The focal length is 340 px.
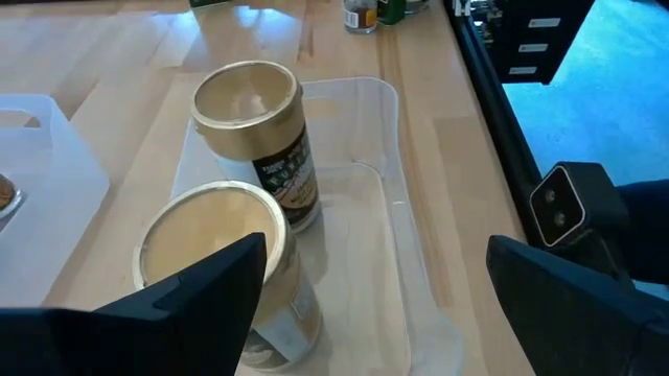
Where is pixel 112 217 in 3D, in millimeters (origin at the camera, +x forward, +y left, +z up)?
(279, 187, -21)

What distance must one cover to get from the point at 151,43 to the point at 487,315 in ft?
1.62

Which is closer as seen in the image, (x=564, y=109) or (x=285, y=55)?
(x=285, y=55)

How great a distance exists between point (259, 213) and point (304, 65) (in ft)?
1.00

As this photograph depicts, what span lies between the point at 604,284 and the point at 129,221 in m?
0.31

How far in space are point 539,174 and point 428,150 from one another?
0.09 m

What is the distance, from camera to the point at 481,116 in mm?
329

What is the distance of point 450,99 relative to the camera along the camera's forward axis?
1.133 feet

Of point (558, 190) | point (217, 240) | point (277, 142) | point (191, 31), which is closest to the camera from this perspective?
point (217, 240)

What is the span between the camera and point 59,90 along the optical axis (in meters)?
0.39

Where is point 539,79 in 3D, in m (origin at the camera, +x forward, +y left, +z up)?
(0.584, -0.352, 0.195)

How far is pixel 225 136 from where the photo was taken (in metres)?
0.17

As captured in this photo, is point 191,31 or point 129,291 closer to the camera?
point 129,291

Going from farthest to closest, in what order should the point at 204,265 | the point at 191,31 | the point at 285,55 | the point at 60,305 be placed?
the point at 191,31 → the point at 285,55 → the point at 60,305 → the point at 204,265

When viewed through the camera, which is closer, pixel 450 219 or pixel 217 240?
pixel 217 240

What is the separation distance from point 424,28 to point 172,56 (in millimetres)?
320

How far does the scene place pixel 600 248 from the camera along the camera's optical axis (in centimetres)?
19.4

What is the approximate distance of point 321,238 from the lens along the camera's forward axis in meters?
0.26

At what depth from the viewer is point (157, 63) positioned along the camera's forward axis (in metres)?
0.41

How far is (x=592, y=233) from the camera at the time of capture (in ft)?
0.64

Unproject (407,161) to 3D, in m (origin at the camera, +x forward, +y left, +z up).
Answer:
(0.299, -0.062, 0.027)

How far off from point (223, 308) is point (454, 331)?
0.18m

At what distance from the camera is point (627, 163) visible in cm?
120.9
